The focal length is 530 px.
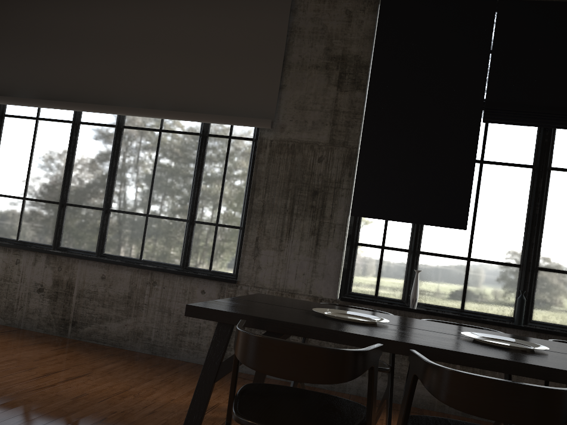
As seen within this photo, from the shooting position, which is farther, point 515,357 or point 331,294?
point 331,294

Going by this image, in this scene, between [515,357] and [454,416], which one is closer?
[515,357]

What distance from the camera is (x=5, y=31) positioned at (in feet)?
22.7

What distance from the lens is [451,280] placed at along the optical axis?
18.1 feet

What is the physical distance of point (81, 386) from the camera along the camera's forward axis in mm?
4480

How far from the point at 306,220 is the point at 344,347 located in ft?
4.69

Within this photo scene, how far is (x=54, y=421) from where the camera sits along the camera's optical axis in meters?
3.60

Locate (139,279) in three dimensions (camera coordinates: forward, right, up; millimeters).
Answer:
(6187, -1686, -792)

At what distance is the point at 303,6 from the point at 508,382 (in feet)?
16.6

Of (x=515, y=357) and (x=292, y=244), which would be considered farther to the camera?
(x=292, y=244)

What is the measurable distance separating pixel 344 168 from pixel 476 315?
2061 mm

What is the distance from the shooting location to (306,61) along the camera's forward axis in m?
6.03

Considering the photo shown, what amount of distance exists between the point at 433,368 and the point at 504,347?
1.12 m

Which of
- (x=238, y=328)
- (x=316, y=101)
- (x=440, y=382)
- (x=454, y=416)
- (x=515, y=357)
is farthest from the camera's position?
(x=316, y=101)

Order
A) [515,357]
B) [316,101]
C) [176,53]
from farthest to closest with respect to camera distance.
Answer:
[176,53] → [316,101] → [515,357]

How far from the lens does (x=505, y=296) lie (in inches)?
212

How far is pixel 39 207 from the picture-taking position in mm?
6707

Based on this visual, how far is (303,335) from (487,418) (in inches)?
41.5

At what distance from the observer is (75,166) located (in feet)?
21.8

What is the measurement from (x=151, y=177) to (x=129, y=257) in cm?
100

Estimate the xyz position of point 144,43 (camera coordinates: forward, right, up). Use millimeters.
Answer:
(6465, -1670, 2032)

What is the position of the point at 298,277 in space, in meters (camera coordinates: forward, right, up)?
(5.78, 0.16, -0.71)

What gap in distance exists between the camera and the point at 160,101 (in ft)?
20.7
